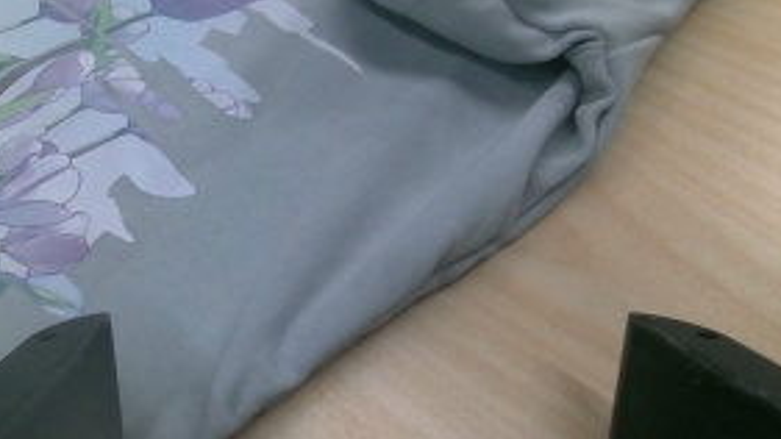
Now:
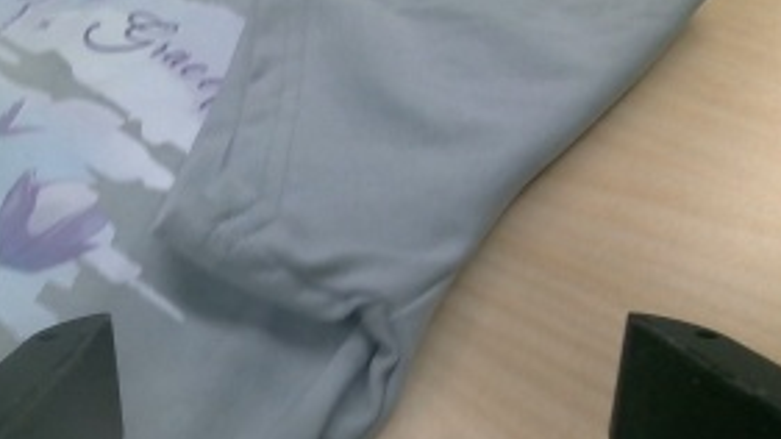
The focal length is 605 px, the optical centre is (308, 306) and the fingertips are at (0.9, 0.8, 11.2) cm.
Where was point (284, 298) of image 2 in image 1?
[492, 30]
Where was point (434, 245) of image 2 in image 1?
[646, 1]
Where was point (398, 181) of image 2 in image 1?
out of view
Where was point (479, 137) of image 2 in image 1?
out of view
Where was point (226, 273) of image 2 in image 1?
[425, 7]
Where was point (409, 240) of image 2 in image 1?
out of view
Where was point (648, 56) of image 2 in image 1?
out of view
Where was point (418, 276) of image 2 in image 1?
[636, 20]
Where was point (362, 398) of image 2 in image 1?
[572, 140]
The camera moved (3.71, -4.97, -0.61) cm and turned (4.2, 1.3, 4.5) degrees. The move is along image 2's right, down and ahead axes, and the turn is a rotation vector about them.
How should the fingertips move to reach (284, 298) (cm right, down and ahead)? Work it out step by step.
In image 1: (492, 30)
Lens distortion: small
With the camera's turn undone = (492, 30) rotated by (-4.2, -1.3, -4.5) degrees = (452, 71)
Disparity in y = 71 − 298 = -227 px
Pixels from centre = 71 − 306 = -235 px
Depth = (focal length × move down − pixels from centre × move ahead) ÷ disparity = (605 × (-4.97) − (-235) × (-0.61)) ÷ (-227) = (-3006.85 − 143.35) ÷ (-227) = -3150.2 ÷ (-227) = 13.9 cm
Right of the camera = (x − centre x) × depth ÷ focal length = (284 − 308) × 13.9 ÷ 605 = -0.6 cm
Down from the camera = (y − centre y) × depth ÷ focal length = (298 − 306) × 13.9 ÷ 605 = -0.2 cm
From the fingertips = (right, down, depth) − fingertips = (-0.6, -0.2, 13.9) − (0.9, 0.8, 11.2) = (-1.5, -1.0, 2.7) cm
Between the fingers? no
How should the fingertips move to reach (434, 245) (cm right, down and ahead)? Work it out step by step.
In image 1: (646, 1)
Lens distortion: small
With the camera's turn undone = (646, 1) rotated by (-4.2, -1.3, -4.5) degrees = (595, 34)
Disparity in y = 34 − 245 = -211 px
Pixels from centre = 34 − 306 = -272 px
Depth = (focal length × move down − pixels from centre × move ahead) ÷ disparity = (605 × (-4.97) − (-272) × (-0.61)) ÷ (-211) = (-3006.85 − 165.92) ÷ (-211) = -3172.77 ÷ (-211) = 15.0 cm
Right of the camera = (x − centre x) × depth ÷ focal length = (434 − 308) × 15.0 ÷ 605 = 3.1 cm
Down from the camera = (y − centre y) × depth ÷ focal length = (245 − 306) × 15.0 ÷ 605 = -1.5 cm
From the fingertips = (right, down, depth) − fingertips = (3.1, -1.5, 15.0) − (0.9, 0.8, 11.2) = (2.2, -2.3, 3.8) cm
Between the fingers? no
